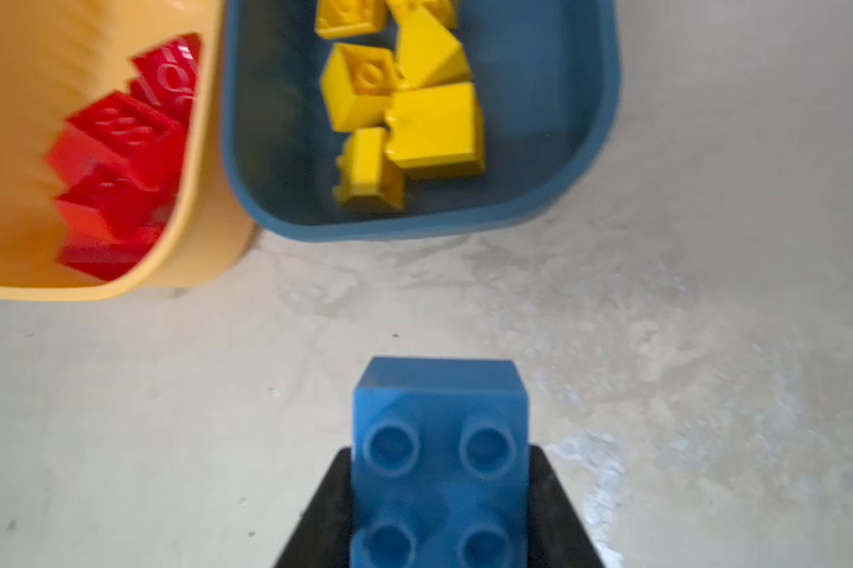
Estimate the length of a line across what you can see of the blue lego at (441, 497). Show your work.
True size ≈ 3.0 cm
Edges: (354, 496), (526, 499)
Apparent size = √((526 - 354)² + (499 - 496)²) = 172 px
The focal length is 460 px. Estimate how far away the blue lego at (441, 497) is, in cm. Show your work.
Depth = focal length · true size / apparent size = 460 · 3.0 / 172 = 8.0 cm
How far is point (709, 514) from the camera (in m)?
0.179
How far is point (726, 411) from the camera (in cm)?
18.4
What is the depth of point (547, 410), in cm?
20.3
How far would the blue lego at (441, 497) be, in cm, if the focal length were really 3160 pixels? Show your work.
Depth = focal length · true size / apparent size = 3160 · 3.0 / 172 = 55.1 cm
